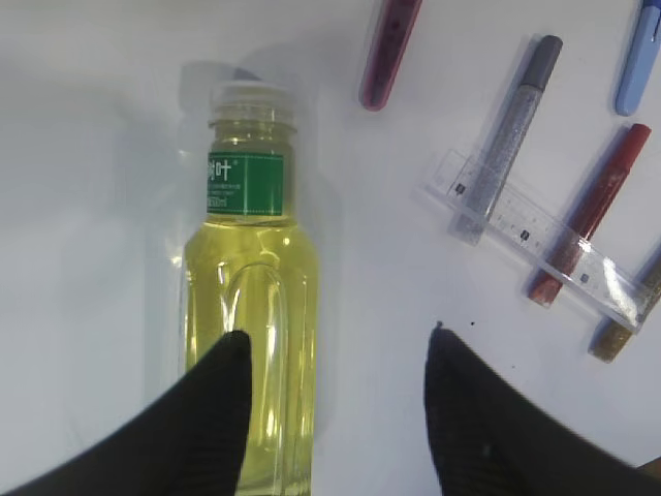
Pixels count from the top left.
> So how far away from us is the oil bottle @ <249, 311> in this picture?
[a] 15.2 cm
[b] 23.2 cm
b
> Camera-to-point at <12, 197> range?
[a] 45.3 cm
[b] 24.0 cm
b
> Along the optical axis, what's the offset from the point at <230, 216> to the point at <138, 282>?
[a] 1.8 cm
[b] 3.7 cm
[c] 7.9 cm
b
